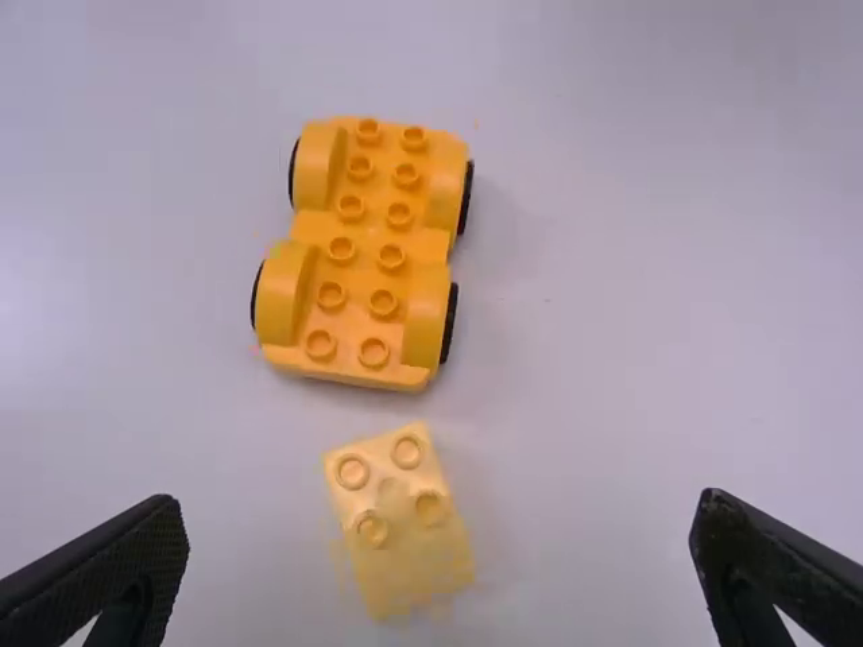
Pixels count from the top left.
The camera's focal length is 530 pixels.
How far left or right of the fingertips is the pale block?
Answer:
Left: 1.1 cm
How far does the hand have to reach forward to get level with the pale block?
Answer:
3.9 cm
